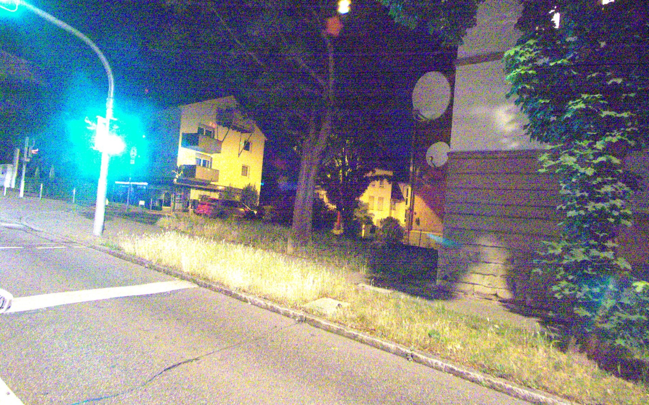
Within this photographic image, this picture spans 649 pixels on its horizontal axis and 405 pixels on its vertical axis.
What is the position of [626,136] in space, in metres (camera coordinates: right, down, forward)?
(3.28, -0.79, 3.64)

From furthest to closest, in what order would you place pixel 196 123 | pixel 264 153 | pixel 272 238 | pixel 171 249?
pixel 264 153, pixel 196 123, pixel 272 238, pixel 171 249

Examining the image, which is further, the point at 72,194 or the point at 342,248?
the point at 72,194

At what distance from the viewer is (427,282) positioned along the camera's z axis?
25.5ft

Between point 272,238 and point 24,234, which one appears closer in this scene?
point 24,234

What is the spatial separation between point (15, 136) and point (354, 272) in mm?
23698

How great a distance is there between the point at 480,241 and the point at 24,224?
499 inches

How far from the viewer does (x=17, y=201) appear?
16.8 meters

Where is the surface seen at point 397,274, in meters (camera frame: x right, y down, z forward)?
(1.79, 1.51, 8.34)

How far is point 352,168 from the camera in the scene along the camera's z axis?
23.5 meters

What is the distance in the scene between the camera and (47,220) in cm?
1132

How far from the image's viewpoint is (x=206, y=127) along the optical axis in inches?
1251

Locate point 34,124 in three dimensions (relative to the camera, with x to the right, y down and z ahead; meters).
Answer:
(-18.82, -5.45, 21.57)

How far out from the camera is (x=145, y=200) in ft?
104

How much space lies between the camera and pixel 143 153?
3200 cm

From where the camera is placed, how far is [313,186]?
1212cm

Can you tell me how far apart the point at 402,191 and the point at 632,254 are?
38874mm

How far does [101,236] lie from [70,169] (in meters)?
36.9

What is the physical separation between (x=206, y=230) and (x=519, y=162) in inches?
395

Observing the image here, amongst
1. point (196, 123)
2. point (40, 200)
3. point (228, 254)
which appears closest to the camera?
point (228, 254)

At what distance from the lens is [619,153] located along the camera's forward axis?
386 cm

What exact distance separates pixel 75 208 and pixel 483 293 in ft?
63.1

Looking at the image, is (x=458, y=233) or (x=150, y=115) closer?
(x=458, y=233)
